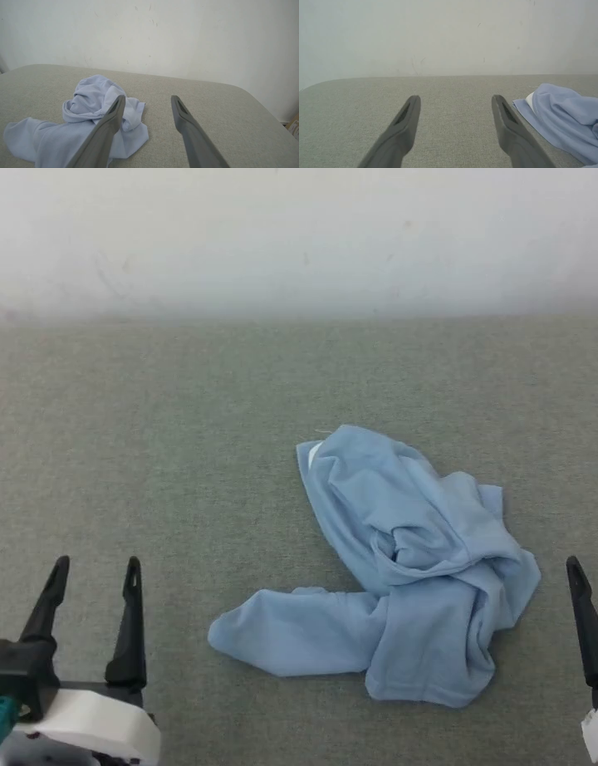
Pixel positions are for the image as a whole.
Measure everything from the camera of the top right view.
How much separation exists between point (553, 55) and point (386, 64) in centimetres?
63.4

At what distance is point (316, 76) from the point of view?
69.8 centimetres

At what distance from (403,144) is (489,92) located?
13.77 inches

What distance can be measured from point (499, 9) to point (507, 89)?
306 millimetres

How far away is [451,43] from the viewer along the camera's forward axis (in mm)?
631

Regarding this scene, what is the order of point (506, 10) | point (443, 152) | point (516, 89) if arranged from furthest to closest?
point (506, 10) → point (516, 89) → point (443, 152)

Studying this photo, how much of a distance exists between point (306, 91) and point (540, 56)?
0.755 metres

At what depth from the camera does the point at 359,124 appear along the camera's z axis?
0.330 m

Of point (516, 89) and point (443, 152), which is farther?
point (516, 89)

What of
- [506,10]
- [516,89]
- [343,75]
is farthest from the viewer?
[343,75]

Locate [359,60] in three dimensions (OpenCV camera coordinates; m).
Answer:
(-0.322, -0.085, 0.666)

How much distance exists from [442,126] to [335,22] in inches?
21.27

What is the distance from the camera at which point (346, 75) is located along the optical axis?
2.276ft

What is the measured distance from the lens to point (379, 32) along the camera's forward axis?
2.027 ft

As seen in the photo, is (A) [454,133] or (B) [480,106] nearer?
(A) [454,133]

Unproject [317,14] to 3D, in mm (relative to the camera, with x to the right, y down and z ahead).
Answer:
(-418, -225, 590)

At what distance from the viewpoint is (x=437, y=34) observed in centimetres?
61.8

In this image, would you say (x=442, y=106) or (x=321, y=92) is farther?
(x=321, y=92)

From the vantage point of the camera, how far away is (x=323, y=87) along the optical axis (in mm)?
488

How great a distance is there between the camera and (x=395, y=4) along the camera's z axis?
0.575 metres

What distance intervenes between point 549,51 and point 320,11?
2.623 ft

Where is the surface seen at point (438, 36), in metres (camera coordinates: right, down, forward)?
(-0.032, -0.165, 0.621)

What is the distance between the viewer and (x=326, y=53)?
65.4cm
